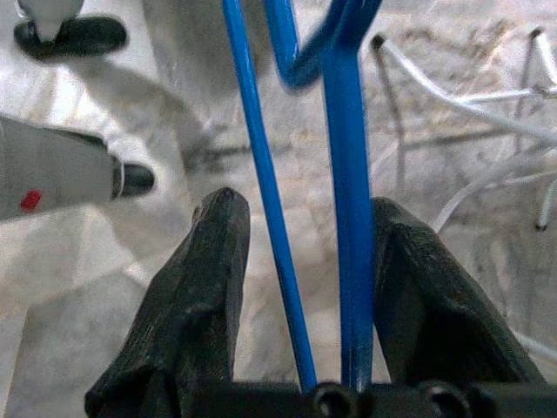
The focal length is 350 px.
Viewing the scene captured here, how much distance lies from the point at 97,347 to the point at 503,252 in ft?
3.608

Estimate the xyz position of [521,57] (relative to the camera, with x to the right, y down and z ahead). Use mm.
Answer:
(699, -421, 1005)

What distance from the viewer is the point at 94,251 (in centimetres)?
70.3

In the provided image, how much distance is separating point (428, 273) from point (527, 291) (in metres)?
1.286

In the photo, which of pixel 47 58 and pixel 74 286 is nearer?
pixel 47 58

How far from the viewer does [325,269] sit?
0.867 m

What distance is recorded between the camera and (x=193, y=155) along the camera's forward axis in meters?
0.743

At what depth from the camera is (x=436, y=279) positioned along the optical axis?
0.061m

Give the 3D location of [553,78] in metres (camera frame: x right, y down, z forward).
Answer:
(0.747, -0.341, 0.949)

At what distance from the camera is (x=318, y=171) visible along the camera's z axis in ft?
2.767

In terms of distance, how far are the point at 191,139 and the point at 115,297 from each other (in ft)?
1.191

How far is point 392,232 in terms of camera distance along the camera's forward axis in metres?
0.073

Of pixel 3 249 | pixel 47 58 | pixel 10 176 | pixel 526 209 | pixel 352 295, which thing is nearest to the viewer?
pixel 352 295

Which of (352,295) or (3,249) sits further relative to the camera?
(3,249)

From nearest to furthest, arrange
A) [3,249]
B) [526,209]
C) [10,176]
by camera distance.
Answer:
1. [10,176]
2. [3,249]
3. [526,209]

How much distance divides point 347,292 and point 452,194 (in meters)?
1.008

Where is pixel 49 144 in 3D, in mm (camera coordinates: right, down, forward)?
(-176, -46, 268)

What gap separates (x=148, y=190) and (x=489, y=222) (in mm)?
928

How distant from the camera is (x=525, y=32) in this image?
3.285 feet

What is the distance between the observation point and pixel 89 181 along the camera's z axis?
0.351 meters

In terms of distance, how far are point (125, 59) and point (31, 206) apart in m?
0.545

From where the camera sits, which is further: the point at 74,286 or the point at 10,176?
the point at 74,286

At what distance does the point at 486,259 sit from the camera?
1017mm
